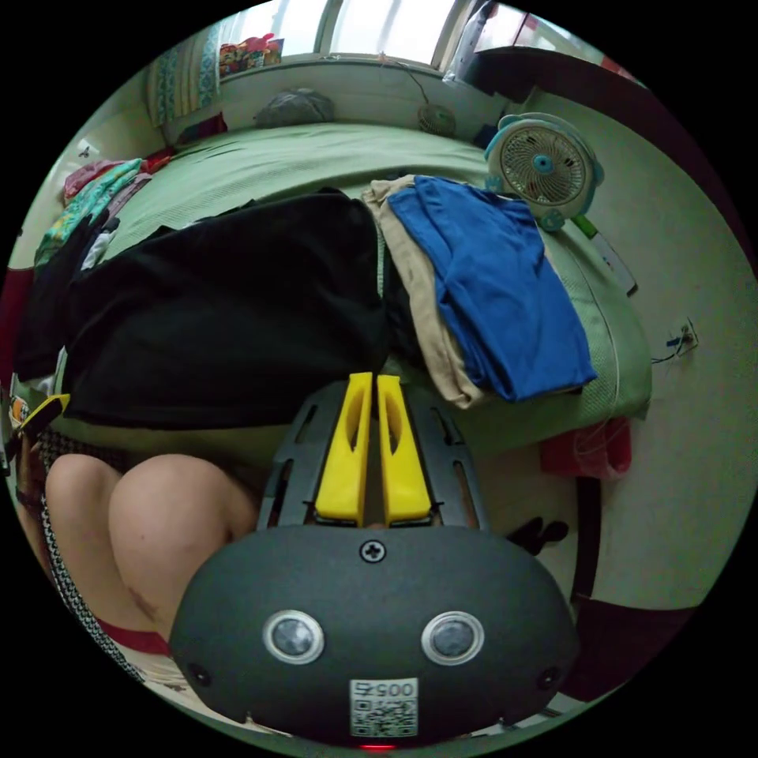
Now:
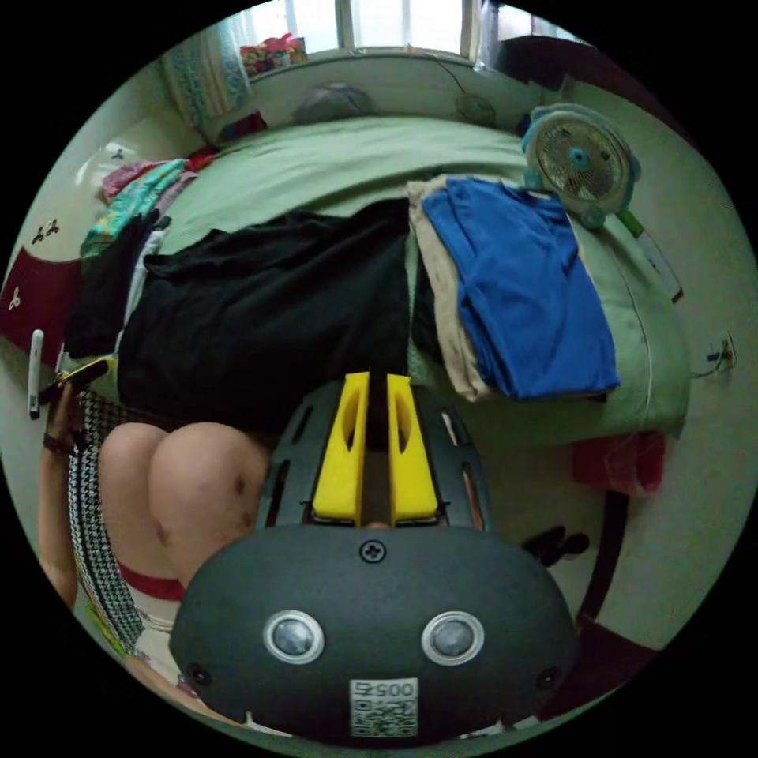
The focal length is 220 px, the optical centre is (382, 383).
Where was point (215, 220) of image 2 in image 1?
[162, 220]
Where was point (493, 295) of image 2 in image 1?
[475, 291]
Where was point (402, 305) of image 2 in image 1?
[372, 307]
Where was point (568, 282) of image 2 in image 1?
[538, 280]
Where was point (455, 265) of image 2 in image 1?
[430, 261]
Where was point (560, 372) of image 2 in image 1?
[545, 368]
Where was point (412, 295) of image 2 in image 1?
[382, 295]
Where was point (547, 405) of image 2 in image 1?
[529, 403]
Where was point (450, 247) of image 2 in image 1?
[423, 243]
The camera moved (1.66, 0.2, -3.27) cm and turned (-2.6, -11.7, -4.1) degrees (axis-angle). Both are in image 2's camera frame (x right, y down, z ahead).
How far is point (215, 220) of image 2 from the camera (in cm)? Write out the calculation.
In image 1: (162, 220)
Lens distortion: too large to triangulate
Estimated depth ≈ 32.6 cm
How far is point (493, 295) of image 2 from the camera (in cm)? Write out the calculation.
In image 1: (475, 291)
Lens distortion: too large to triangulate
Estimated depth ≈ 17.9 cm
